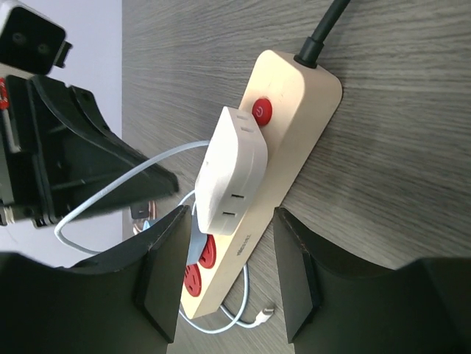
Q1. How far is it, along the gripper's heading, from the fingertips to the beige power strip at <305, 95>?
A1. 3.8cm forward.

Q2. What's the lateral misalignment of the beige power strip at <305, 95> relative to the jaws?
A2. Just about 3.6cm to the right.

